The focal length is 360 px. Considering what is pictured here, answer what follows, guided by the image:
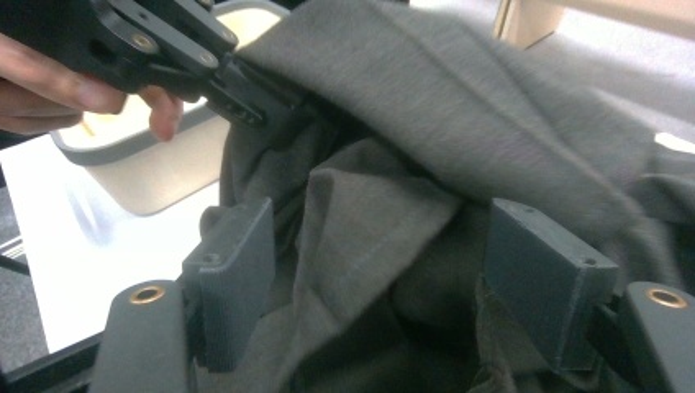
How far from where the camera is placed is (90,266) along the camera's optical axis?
0.30 metres

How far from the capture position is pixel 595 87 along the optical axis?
1.63 metres

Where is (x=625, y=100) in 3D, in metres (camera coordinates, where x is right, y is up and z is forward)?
(1.220, 0.421, 1.550)

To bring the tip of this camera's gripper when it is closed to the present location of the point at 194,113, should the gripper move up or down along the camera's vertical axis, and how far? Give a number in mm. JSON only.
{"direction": "up", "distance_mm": 75}

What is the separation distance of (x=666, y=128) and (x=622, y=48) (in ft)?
2.20

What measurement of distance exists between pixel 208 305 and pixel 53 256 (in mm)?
334

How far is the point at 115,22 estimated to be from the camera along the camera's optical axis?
4.84 inches

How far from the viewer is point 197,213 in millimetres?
335

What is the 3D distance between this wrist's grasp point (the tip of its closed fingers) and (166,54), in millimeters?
102

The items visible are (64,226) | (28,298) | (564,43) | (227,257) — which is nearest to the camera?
(227,257)

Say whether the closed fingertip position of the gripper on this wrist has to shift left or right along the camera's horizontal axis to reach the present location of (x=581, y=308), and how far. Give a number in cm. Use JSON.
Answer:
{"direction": "right", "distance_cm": 3.7}

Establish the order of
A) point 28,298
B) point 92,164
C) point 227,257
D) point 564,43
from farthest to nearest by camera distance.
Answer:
point 564,43, point 28,298, point 92,164, point 227,257

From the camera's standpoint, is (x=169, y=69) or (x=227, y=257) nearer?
(x=227, y=257)

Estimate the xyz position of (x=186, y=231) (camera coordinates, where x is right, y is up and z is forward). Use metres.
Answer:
(-0.146, -0.032, 0.322)

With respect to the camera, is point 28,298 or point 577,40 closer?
point 28,298

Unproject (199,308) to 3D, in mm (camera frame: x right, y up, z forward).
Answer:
(-28, -21, 67)

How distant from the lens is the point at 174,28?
0.478 ft

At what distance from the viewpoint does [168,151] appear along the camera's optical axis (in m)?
0.30

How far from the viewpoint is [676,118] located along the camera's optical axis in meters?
1.45

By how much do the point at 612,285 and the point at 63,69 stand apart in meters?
0.18

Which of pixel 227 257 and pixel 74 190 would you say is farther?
pixel 74 190

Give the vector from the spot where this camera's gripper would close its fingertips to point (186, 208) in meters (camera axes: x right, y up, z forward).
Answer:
(-0.163, -0.005, 0.228)

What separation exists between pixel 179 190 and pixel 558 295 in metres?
0.33

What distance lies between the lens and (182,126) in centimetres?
29.4

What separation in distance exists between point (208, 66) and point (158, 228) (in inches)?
9.15

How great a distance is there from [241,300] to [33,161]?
458 mm

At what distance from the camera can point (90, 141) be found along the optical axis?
10.57 inches
